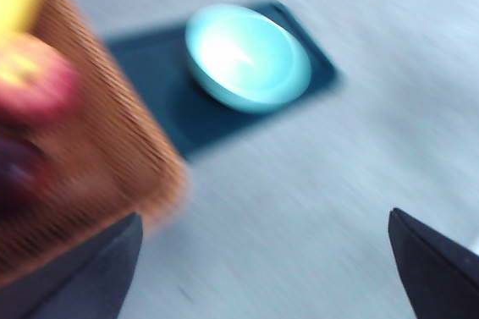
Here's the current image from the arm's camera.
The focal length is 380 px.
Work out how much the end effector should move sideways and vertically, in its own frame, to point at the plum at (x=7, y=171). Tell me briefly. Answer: It's 168 millimetres left and 41 millimetres down.
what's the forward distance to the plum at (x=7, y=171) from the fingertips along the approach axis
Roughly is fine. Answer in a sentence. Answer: Along where the gripper points, the separation between its tips and the plum at (x=7, y=171) is 118 millimetres.
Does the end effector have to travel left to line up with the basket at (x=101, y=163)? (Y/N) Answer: Y
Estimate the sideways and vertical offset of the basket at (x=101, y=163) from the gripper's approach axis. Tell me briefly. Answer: Move the gripper 144 millimetres left and 73 millimetres down.
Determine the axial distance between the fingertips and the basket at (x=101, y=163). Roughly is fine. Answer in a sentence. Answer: Only counting the approach direction, the basket at (x=101, y=163) is forward of the fingertip plane by 196 millimetres.
